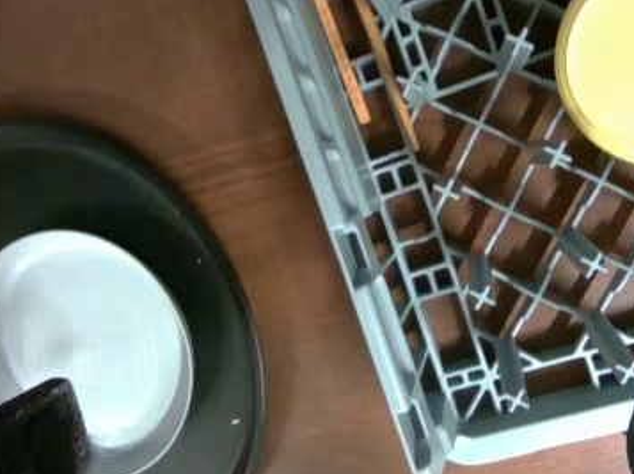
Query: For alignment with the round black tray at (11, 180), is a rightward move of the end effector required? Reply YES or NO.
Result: NO
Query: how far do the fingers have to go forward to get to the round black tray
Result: 31.9 cm from the fingertips.
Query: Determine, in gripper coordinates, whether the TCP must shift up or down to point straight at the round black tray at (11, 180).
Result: Move down.
